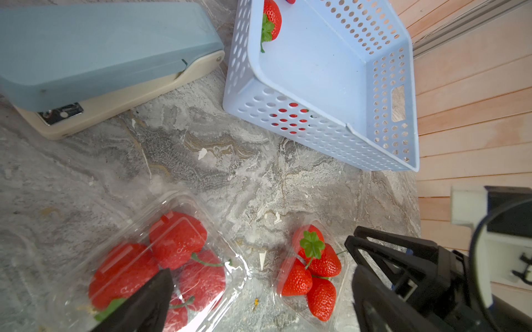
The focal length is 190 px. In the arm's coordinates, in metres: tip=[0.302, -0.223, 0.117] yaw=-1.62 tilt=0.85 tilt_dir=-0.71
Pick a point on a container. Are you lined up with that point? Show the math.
Container: at (294, 303)
Spot straight below the gripper: (211, 248)
Offset right in the picture ≈ 0.123 m
Offset up in the picture ≈ -0.083 m
Picture right, in the arm's axes = (cos(yaw), sin(yaw)) = (cos(-1.62), sin(-1.62)) = (-0.049, -0.999)
Picture up, in the arm's axes = (-sin(yaw), cos(yaw)) = (0.999, -0.049)
Move = offset right · picture right + offset up · picture up = 0.123 · (-0.049, -0.999) + (-0.083) · (0.999, -0.049) = (-0.089, -0.119) m
Target = tip + move = (0.302, -0.223) + (-0.089, -0.119) = (0.213, -0.342) m
Length of the move = √((-0.089)² + (-0.119)²) = 0.149 m
Lined up (within 0.02 m)? 0.149 ≥ 0.02, so no
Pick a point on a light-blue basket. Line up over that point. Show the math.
Light-blue basket: at (313, 89)
Spot straight below the gripper: (211, 248)
Offset right in the picture ≈ 0.167 m
Offset up in the picture ≈ 0.201 m
Picture right, in the arm's axes = (cos(yaw), sin(yaw)) = (cos(-1.62), sin(-1.62)) = (-0.049, -0.999)
Picture up, in the arm's axes = (-sin(yaw), cos(yaw)) = (0.999, -0.049)
Move = offset right · picture right + offset up · picture up = 0.167 · (-0.049, -0.999) + 0.201 · (0.999, -0.049) = (0.193, -0.177) m
Target = tip + move = (0.302, -0.223) + (0.193, -0.177) = (0.495, -0.400) m
Length of the move = √(0.193² + (-0.177)²) = 0.262 m
Lined up already (within 0.02 m)? 0.262 ≥ 0.02, so no
